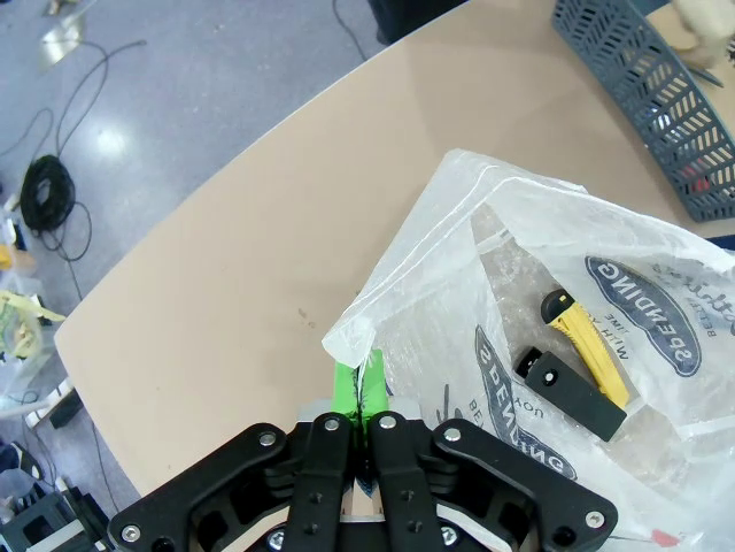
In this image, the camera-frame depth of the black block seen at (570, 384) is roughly two hundred ninety-five millimetres.
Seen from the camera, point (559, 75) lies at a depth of three hundred fifty-one millimetres.
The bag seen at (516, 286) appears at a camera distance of three hundred forty-six millimetres.
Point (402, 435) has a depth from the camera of one hundred five millimetres.
